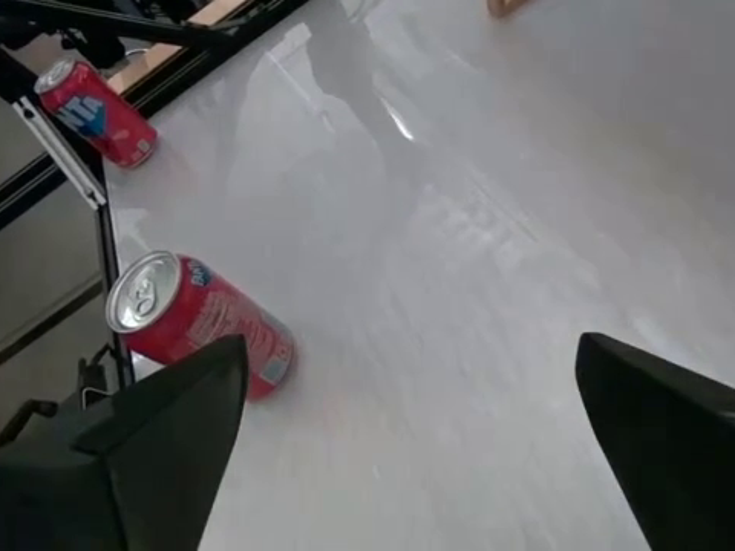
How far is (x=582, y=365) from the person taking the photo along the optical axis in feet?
0.354

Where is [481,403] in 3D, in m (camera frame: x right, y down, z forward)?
(0.070, 0.078, 0.306)

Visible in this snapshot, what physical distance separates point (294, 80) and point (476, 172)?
0.280 meters

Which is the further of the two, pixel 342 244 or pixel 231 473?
pixel 342 244

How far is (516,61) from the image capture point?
1.433ft

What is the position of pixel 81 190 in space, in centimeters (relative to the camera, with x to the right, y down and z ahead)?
(-34.8, -10.4, 60.8)

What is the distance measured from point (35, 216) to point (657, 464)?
78.5 cm

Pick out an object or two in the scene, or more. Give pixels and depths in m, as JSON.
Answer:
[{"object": "corner can", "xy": [97, 114], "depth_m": 0.549}]

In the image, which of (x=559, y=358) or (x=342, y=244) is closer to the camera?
(x=559, y=358)

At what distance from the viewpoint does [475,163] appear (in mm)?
400

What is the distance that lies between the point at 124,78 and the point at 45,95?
0.231m

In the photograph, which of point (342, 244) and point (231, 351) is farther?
point (342, 244)

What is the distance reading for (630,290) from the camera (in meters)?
0.302

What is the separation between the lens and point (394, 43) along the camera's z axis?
1.721 feet

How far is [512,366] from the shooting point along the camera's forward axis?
0.309 metres

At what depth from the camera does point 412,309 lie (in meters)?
0.358

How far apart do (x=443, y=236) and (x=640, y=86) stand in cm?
18.5

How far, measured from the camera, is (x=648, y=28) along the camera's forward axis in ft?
1.294
